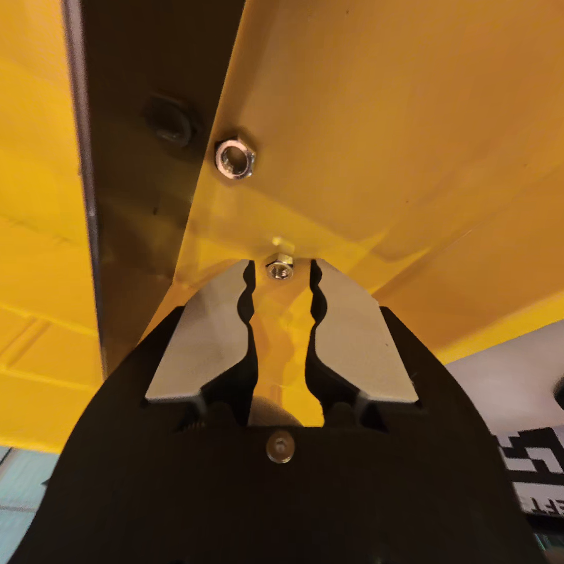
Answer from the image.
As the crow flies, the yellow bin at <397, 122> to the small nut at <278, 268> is 9 centimeters.
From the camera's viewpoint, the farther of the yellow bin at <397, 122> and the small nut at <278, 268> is the small nut.
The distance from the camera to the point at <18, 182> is 12 centimeters.
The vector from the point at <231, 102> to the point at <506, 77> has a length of 9 centimeters.
